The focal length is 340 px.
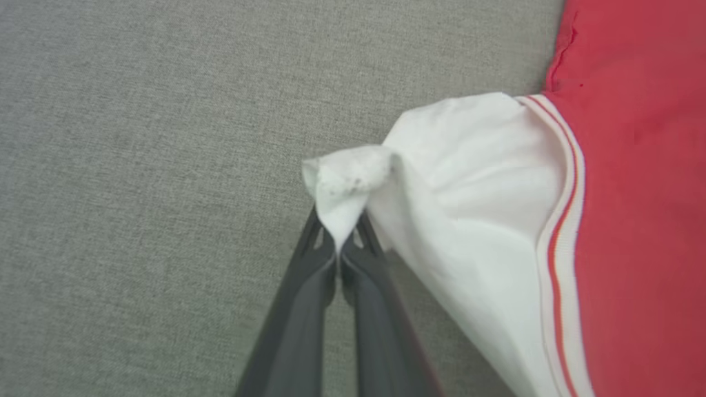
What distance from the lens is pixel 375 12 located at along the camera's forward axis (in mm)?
198

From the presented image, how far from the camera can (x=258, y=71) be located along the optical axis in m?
0.167

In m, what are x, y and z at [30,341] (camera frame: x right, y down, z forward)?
(-0.120, 0.054, 0.113)

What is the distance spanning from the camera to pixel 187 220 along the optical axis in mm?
135

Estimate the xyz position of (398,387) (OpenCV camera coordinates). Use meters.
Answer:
(0.007, 0.031, 0.057)

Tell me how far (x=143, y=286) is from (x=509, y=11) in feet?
0.841

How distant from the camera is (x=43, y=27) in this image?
16.0 cm

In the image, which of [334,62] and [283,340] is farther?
[334,62]

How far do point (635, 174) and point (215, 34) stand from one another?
9.16 inches

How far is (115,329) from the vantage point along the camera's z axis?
4.71 inches

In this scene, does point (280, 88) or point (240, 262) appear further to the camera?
point (280, 88)

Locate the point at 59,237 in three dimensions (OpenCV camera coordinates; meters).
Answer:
(-0.118, 0.016, 0.125)

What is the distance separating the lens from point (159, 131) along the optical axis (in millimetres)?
146

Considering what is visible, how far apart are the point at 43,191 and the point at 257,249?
0.311 ft

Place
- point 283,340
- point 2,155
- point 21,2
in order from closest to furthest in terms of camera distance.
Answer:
point 283,340 → point 2,155 → point 21,2

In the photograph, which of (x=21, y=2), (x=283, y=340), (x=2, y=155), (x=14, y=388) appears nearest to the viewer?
(x=283, y=340)

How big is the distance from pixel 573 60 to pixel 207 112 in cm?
21.3

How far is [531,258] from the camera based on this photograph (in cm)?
14.1

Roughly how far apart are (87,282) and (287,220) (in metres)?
0.081

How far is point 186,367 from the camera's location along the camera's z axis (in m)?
0.121

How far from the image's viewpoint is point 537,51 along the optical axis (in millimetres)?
204

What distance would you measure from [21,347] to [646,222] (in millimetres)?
276
